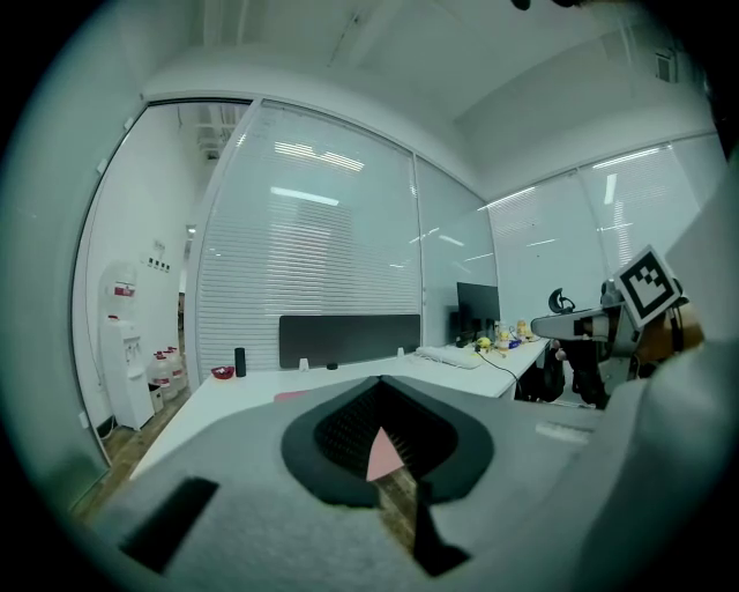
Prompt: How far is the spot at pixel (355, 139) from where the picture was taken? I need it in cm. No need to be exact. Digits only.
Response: 99

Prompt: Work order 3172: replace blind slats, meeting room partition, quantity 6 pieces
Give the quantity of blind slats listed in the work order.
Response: 6 pieces

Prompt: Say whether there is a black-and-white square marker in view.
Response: Yes, there is.

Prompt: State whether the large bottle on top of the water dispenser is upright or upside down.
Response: Upside down.

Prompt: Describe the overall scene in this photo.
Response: A wide fisheye view shows a bright office-like room with white walls and glass partitions fitted with blinds. White desks run along the partitions, with a monitor and assorted small items on them. A water dispenser stands on the left, and a black-and-white square marker is visible on the right.

